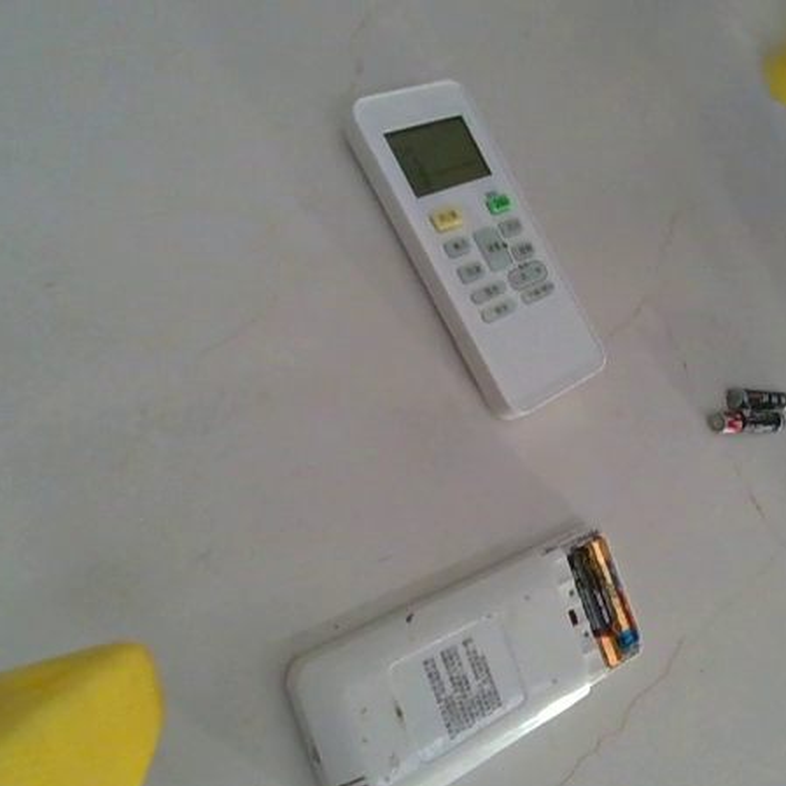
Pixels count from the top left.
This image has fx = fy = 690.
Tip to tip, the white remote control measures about 130 millimetres.
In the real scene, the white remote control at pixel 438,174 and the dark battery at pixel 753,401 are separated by 181 millimetres, point to point.
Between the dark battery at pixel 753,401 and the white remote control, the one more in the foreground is the white remote control.
